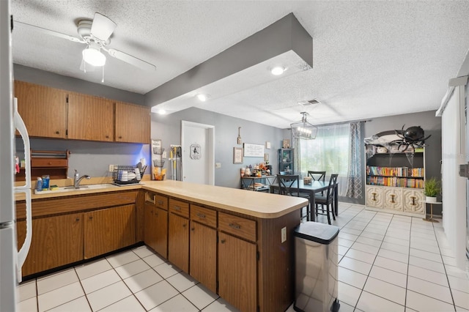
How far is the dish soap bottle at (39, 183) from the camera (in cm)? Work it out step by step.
Edges: (39, 177), (38, 191)
True size ~ 17.7 cm
Apparent size = sqrt((39 - 38)**2 + (191 - 177)**2) = 14 px
Focal length ~ 200 px
Distance from the camera = focal length * true size / apparent size = 200 * 17.7 / 14 = 252.9 cm
